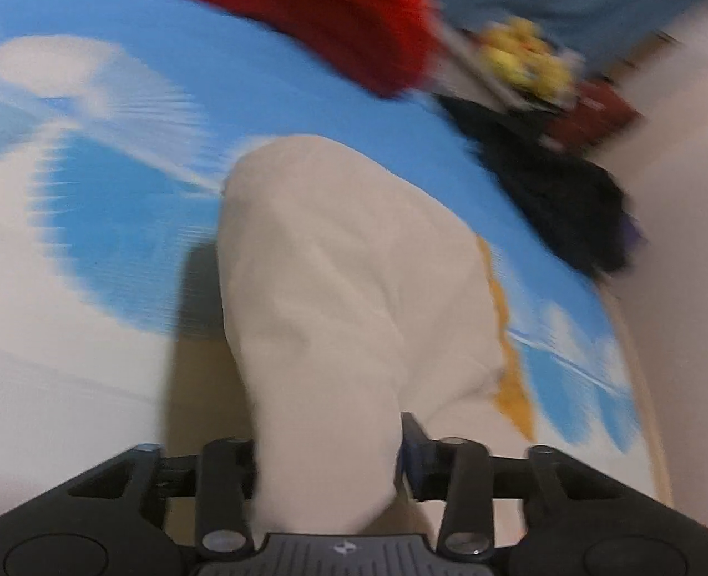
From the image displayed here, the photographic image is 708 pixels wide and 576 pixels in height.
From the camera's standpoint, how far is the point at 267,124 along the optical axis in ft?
1.467

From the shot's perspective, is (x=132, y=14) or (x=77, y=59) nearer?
(x=77, y=59)

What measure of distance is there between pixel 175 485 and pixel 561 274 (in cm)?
98.6

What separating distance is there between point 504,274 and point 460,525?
62.8 cm

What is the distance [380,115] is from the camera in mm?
675

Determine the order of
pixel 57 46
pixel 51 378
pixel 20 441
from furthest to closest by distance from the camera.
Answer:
1. pixel 57 46
2. pixel 51 378
3. pixel 20 441

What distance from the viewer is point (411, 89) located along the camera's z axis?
73.4 cm

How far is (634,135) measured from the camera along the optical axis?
128.3cm

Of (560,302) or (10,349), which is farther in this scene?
(560,302)

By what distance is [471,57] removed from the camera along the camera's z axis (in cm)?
113.1

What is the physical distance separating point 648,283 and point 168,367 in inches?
64.56

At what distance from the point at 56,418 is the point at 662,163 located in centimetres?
197.9

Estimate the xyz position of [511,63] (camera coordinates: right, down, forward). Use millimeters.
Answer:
(520, -753, 1162)

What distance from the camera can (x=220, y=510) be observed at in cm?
6.7

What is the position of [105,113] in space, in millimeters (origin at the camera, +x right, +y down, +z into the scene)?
(-219, -160, 298)

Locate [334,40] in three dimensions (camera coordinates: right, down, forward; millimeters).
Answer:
(-32, -429, 625)

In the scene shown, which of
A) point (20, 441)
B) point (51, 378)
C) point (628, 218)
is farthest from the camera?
point (628, 218)

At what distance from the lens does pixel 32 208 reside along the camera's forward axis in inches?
8.43

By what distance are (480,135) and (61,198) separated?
98.3 centimetres

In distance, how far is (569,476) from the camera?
0.078 meters

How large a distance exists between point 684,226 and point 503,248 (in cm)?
115.0

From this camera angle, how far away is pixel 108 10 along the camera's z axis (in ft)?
1.218
